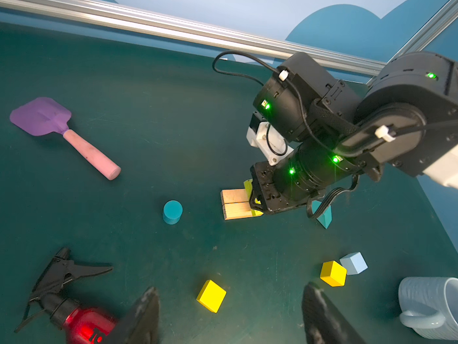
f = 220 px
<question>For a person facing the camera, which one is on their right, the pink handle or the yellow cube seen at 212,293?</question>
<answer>the pink handle</answer>
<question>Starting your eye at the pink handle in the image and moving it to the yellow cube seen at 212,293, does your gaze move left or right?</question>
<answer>right</answer>
